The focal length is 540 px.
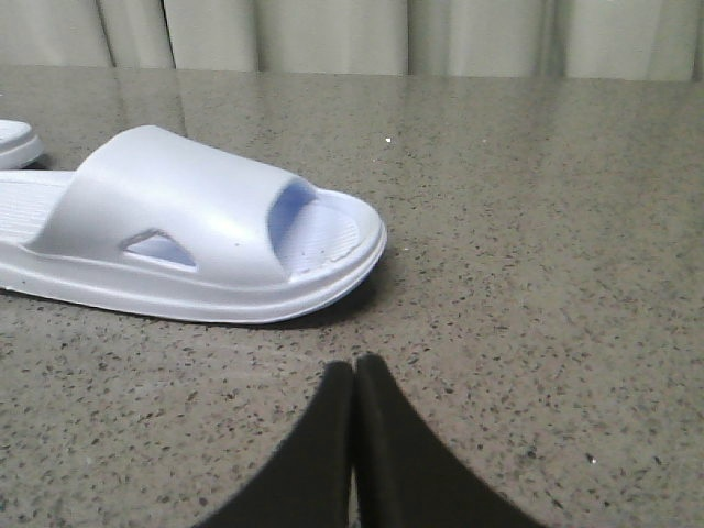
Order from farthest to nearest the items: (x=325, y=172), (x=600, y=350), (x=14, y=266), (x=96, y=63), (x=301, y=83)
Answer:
1. (x=96, y=63)
2. (x=301, y=83)
3. (x=325, y=172)
4. (x=14, y=266)
5. (x=600, y=350)

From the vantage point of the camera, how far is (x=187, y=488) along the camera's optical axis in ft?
0.525

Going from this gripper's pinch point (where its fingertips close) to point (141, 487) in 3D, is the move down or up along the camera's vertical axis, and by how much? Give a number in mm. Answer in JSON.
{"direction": "down", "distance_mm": 38}

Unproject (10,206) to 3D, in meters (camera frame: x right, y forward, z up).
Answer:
(-0.175, 0.274, 0.023)

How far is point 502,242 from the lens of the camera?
0.919ft

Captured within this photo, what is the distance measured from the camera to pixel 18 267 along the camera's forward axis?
23.6 cm

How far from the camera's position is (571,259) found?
10.42 inches

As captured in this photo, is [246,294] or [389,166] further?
[389,166]

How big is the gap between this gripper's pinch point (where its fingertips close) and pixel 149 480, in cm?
8.6

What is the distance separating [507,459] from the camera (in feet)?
0.549

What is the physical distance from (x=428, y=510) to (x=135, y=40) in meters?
0.658

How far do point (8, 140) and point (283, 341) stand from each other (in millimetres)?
251

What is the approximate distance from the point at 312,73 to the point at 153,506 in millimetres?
528

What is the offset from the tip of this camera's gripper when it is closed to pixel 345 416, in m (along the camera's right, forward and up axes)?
(-0.002, -0.029, 0.005)

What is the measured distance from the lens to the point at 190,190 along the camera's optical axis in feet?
0.729

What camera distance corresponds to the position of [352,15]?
1.855 ft

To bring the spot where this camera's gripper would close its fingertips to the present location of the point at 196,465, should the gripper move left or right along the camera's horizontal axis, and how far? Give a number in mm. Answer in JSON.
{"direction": "left", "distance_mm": 50}

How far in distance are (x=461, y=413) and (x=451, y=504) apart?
12.4cm

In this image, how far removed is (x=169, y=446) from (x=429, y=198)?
208 mm

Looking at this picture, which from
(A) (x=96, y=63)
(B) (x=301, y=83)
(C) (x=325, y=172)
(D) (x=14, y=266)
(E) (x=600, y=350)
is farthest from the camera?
(A) (x=96, y=63)

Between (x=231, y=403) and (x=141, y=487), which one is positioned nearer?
(x=141, y=487)

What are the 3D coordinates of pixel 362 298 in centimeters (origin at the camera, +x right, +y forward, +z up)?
(0.3, 24.0, -2.1)

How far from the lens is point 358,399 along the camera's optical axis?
0.309 ft

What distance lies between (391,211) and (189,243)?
0.133 m

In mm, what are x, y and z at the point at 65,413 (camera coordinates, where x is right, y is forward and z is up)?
(-99, 185, -55)

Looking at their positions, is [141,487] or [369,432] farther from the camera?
[141,487]

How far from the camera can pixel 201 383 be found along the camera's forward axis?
0.196 meters
